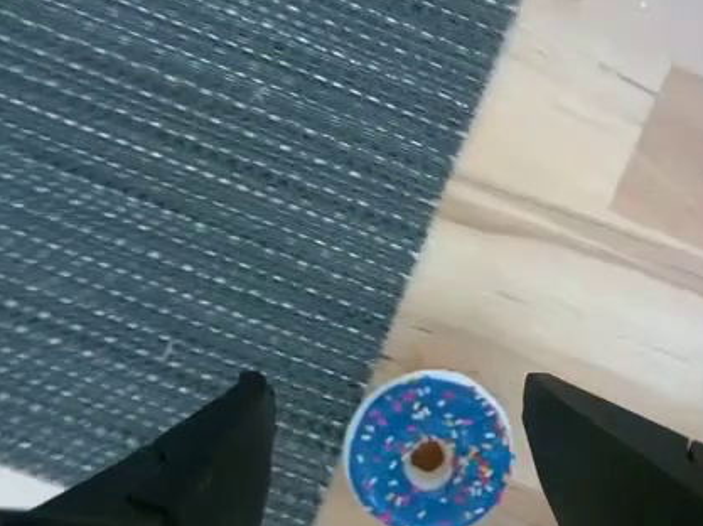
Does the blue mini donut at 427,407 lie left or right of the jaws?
right
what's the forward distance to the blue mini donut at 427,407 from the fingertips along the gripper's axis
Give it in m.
0.037
